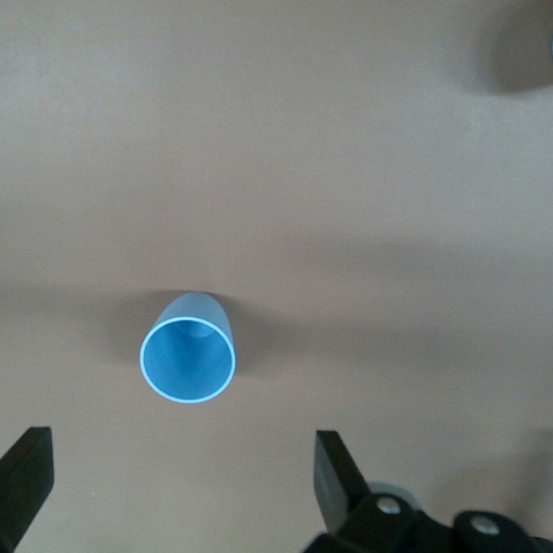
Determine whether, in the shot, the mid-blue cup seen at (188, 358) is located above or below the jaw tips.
The mid-blue cup seen at (188, 358) appears above the jaw tips in the shot.

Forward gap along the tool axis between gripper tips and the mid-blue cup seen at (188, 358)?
About 27.0 cm along the axis.

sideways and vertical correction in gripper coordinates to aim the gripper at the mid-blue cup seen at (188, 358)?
Move 1.5 cm left and 5.1 cm down.

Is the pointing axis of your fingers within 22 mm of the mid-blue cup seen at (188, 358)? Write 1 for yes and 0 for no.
0

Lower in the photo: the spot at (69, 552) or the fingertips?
In the photo, the spot at (69, 552) appears lower than the fingertips.

